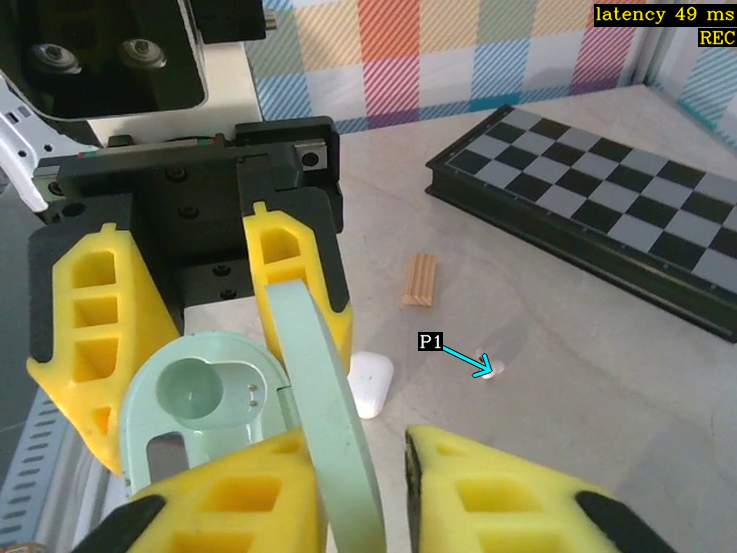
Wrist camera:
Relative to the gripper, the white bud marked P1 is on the right.
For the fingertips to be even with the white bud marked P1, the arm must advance 253 mm.
